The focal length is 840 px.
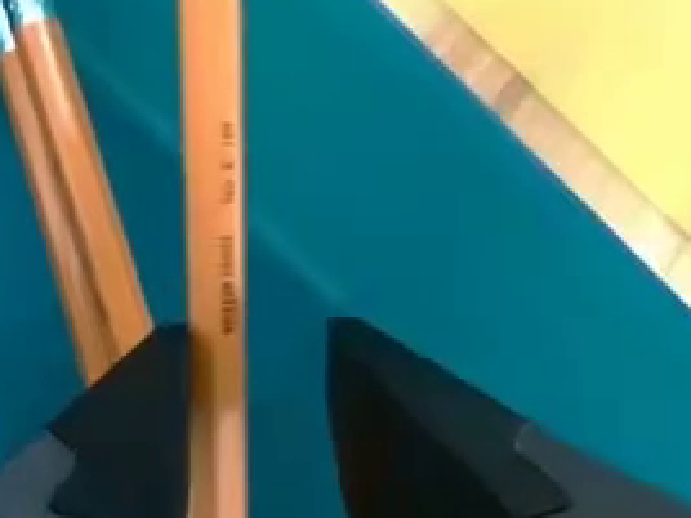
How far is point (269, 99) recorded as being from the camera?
5.16 inches

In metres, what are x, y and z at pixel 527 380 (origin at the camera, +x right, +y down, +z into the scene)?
(0.029, 0.020, 0.148)

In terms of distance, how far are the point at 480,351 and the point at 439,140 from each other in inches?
1.80

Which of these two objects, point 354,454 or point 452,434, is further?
point 354,454

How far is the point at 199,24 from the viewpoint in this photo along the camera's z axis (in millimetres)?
89

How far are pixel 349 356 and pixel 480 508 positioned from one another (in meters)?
0.032

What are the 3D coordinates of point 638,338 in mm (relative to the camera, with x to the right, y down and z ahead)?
(39, 11, 126)

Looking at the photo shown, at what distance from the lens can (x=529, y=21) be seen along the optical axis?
0.642 feet

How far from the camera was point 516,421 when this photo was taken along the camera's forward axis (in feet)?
0.263

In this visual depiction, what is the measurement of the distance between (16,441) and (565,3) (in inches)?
5.99

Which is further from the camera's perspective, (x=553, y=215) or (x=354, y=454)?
(x=553, y=215)

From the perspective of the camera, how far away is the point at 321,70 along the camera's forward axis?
12.1 cm

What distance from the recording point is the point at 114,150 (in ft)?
0.497

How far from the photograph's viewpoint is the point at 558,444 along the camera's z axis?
0.249ft

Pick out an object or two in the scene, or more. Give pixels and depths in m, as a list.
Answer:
- orange pencil (210, 101): 0.092 m

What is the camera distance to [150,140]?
6.07 inches

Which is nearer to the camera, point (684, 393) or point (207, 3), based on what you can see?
point (207, 3)

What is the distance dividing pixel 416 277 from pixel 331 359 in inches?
1.62
